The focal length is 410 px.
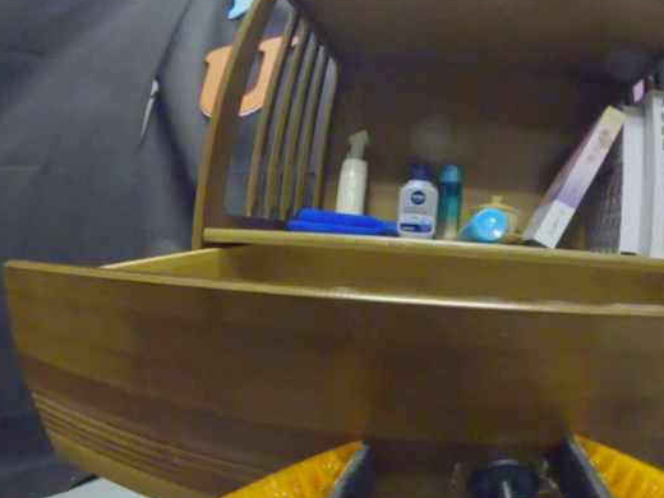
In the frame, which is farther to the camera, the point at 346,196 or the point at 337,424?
the point at 346,196

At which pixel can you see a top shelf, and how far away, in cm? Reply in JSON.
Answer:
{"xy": [489, 9], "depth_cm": 44.2}

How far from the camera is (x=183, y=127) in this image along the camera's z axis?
1.200m

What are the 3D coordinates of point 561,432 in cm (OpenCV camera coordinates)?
(7.4, 7.3, 11.1)

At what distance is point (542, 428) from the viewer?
0.113 m

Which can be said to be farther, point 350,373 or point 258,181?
point 258,181

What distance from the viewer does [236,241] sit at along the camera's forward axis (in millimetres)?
396

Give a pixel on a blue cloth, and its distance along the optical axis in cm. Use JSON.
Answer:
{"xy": [339, 224], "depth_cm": 57.0}

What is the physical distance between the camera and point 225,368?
144 millimetres

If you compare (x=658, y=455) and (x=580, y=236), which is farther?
(x=580, y=236)

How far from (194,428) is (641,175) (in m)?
0.566

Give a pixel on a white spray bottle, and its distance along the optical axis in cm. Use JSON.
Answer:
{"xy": [351, 175], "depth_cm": 68.5}

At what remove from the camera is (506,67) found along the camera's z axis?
610 millimetres

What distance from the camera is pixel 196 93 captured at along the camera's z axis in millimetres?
1179

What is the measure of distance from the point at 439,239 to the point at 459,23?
400 mm

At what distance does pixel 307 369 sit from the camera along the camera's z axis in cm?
13.4

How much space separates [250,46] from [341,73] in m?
0.338

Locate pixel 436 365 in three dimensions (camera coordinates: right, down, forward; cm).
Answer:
(3.1, 4.2, 12.1)

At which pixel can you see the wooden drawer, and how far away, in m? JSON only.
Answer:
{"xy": [457, 373], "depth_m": 0.119}

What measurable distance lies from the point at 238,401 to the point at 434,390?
0.075 metres

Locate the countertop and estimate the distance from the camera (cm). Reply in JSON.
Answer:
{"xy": [253, 236], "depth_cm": 38.5}

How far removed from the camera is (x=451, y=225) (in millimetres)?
649
